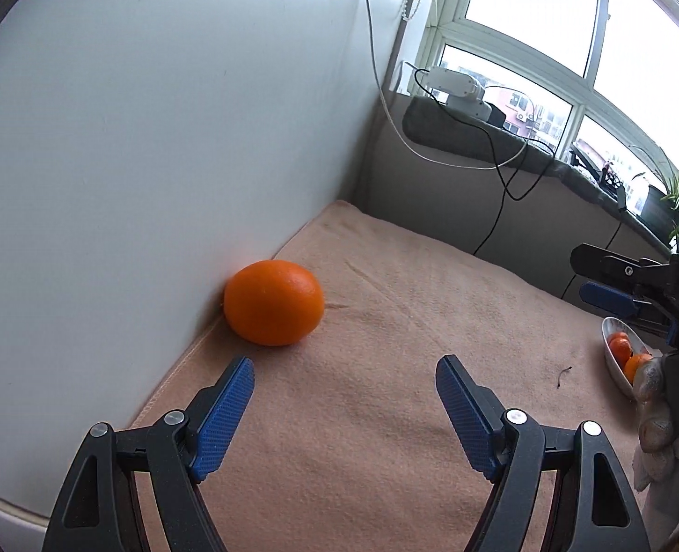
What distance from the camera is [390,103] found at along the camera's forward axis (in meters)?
0.44

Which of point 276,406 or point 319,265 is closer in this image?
point 276,406

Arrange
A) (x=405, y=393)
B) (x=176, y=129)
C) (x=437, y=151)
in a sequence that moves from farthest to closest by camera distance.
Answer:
(x=437, y=151) → (x=405, y=393) → (x=176, y=129)

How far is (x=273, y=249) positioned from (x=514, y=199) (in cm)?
42.9

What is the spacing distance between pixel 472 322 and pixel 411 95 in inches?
16.12

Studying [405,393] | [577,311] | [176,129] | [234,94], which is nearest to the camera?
[176,129]

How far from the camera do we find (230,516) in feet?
0.35

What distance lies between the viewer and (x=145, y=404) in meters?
0.14

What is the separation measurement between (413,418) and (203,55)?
25.0cm

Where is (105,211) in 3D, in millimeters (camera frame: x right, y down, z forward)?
(-92, -26, 84)

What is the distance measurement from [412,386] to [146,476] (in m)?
0.20

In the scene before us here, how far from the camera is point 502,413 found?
6.9 cm

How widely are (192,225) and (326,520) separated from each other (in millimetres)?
183

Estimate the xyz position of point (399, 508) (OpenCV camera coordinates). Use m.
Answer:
(0.035, 0.139, 0.128)

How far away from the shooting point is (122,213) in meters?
0.09

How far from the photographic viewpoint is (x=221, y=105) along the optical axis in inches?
4.83

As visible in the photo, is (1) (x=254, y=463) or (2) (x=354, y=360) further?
(2) (x=354, y=360)

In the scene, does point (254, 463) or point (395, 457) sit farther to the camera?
point (395, 457)

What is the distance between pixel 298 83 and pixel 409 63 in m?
0.44

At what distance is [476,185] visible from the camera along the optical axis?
0.46 m

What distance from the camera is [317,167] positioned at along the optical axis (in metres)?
0.31

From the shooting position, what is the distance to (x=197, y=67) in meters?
0.09

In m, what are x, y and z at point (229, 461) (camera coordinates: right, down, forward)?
(-0.064, 0.107, 0.132)
